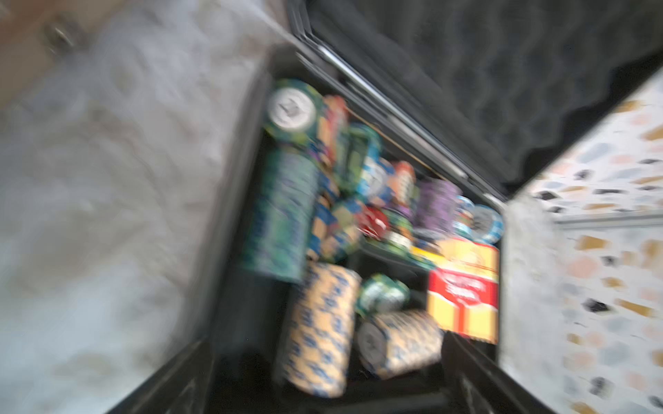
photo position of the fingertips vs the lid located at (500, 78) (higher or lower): Lower.
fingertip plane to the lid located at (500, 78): 16.6 centimeters.
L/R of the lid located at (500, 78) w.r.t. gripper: Right.
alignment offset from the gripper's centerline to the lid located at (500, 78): Right by 14.9 centimeters, up by 9.6 centimeters.
